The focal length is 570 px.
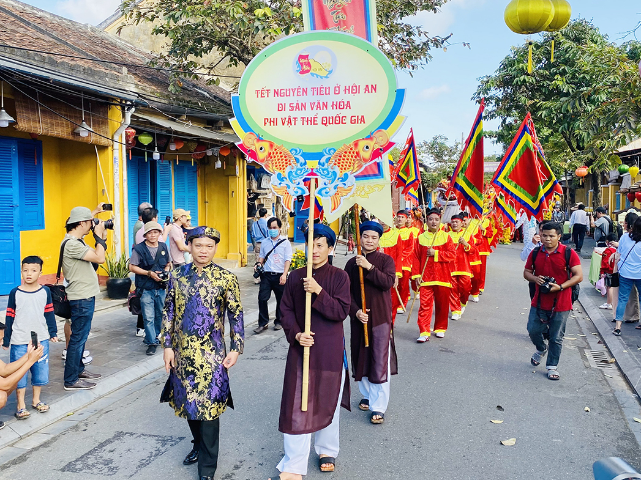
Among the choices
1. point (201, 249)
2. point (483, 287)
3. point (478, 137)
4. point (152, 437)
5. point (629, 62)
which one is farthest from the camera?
point (483, 287)

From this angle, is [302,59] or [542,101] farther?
[542,101]

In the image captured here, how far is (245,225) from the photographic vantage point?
14645 mm

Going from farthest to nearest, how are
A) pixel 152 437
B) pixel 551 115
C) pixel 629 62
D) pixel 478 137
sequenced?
pixel 551 115
pixel 629 62
pixel 478 137
pixel 152 437

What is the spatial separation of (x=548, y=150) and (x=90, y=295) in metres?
21.2

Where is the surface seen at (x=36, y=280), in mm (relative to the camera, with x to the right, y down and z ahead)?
(-2472, 357, 5016)

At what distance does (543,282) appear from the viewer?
6.13 m

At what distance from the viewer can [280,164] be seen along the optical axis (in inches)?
167

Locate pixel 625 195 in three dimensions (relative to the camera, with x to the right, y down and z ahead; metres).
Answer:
(12.73, -1.84, 23.38)

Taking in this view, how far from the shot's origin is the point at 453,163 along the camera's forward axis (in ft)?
129

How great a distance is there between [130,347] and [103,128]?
4543mm

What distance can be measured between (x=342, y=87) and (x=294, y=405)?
7.53ft

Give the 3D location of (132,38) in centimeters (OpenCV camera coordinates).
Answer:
(-567, -608, 1730)

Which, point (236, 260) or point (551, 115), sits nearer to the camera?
point (236, 260)

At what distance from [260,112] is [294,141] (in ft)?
1.15

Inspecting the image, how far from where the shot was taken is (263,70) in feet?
14.1

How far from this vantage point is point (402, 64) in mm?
13023

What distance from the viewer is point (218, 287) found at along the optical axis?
385 cm

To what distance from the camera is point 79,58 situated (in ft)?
32.5

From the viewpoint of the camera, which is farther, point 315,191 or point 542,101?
point 542,101

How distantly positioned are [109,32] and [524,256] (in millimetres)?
14414

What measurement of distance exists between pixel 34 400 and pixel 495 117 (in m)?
21.9

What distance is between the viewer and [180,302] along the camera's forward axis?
151 inches
